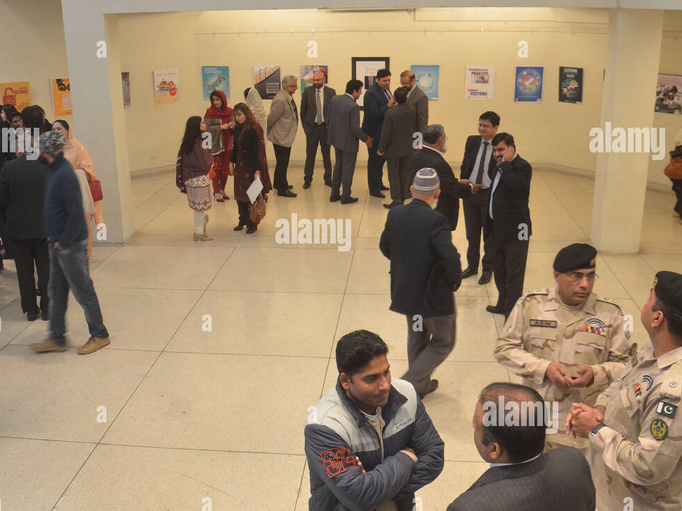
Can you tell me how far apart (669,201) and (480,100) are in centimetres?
391

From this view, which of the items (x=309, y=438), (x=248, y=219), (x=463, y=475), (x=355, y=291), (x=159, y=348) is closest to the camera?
(x=309, y=438)

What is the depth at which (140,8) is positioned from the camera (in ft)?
30.9

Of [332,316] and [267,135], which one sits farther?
[267,135]

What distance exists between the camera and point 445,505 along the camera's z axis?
4.75m

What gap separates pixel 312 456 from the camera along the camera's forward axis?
3.03 metres

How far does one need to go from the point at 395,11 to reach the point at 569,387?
11112mm

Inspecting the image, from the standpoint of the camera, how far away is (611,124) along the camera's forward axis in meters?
9.31

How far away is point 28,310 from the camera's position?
7.76m

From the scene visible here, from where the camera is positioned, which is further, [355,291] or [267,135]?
[267,135]

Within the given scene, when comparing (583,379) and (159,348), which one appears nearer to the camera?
(583,379)

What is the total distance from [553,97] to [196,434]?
1052cm

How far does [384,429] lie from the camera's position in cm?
317

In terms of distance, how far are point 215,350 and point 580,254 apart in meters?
4.05

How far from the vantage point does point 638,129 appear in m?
9.24

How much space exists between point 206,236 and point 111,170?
1563 mm

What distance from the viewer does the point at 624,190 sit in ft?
31.1

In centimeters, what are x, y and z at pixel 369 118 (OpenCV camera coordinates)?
(44, -217, 1186)

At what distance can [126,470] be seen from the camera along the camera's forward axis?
205 inches

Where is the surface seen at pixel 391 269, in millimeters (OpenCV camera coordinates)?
(388, 112, 5756)

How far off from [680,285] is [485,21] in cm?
1138

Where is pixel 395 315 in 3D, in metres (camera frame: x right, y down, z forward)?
(0.57, 0.62, 7.74)

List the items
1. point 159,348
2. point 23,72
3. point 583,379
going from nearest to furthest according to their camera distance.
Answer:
1. point 583,379
2. point 159,348
3. point 23,72
